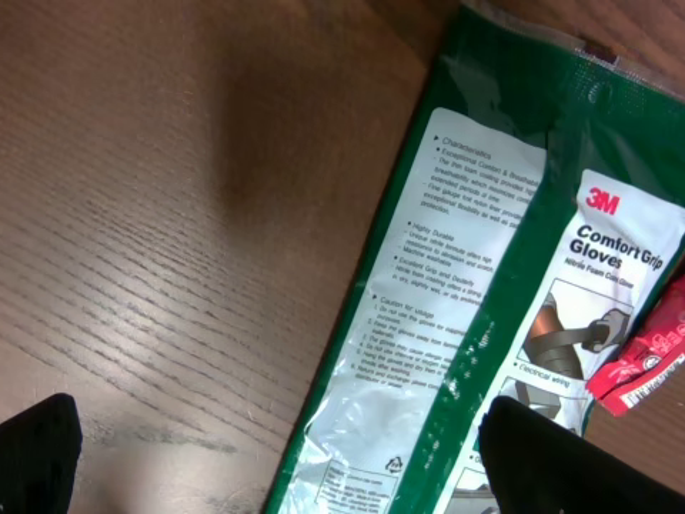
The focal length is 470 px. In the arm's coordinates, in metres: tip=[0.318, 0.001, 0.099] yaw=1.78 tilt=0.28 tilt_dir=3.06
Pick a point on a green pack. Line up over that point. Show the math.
Green pack: pixel (561, 162)
Where the gripper would land: (255, 287)
Error right in the image ≈ 0.124 m
Error up in the image ≈ 0.055 m
Image right, in the arm's axes = (cos(yaw), sin(yaw)) = (cos(1.78), sin(1.78)) = (-0.208, 0.978)
Image up, in the arm's axes = (-sin(yaw), cos(yaw)) = (-0.978, -0.208)
Move = error right · image right + error up · image up = 0.124 · (-0.208, 0.978) + 0.055 · (-0.978, -0.208) = (-0.080, 0.110) m
New position = tip + move = (0.318, 0.001) + (-0.080, 0.110) = (0.238, 0.111) m
Length of the move = √((-0.080)² + 0.110²) = 0.136 m
Lined up before moving (within 0.02 m)? 0.136 ≥ 0.02, so no
